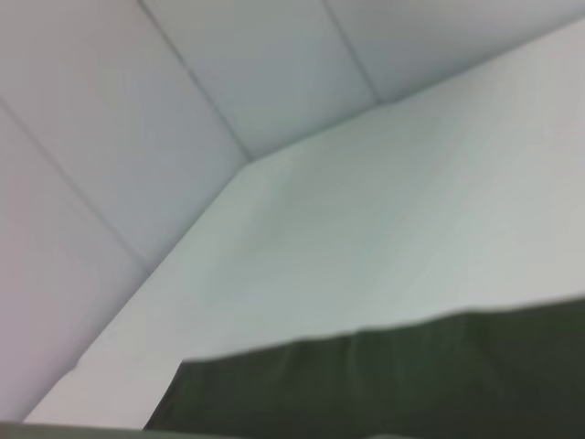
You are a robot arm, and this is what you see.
whether pixel (495, 109) is farther from the viewer than pixel (345, 69)
Yes or no?
=> no
whether pixel (117, 154) is farther from the viewer than pixel (538, 116)
Yes or no?
=> yes
whether pixel (218, 241) is farther from the viewer than pixel (198, 333)
Yes or no?
=> yes
I'd like the distance from the camera to pixel (257, 180). Tell me briefly.
=> Around 115.3cm.
Length of the straight line joining pixel (257, 180) and pixel (117, 154)? Tell me briefly.
=> Close to 27.9cm.
